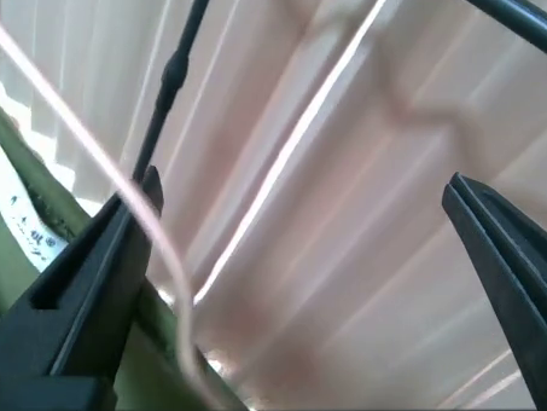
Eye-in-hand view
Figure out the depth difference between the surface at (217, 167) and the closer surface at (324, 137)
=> About 14.1cm further away.
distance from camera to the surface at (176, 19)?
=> About 71.1cm from the camera.
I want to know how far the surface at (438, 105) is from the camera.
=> It's 50.5cm away.
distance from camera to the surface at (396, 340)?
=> Depth: 67.1cm.
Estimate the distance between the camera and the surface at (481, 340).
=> Depth: 58.6cm.
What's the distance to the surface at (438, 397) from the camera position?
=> The camera is 66.5cm from the surface at (438, 397).
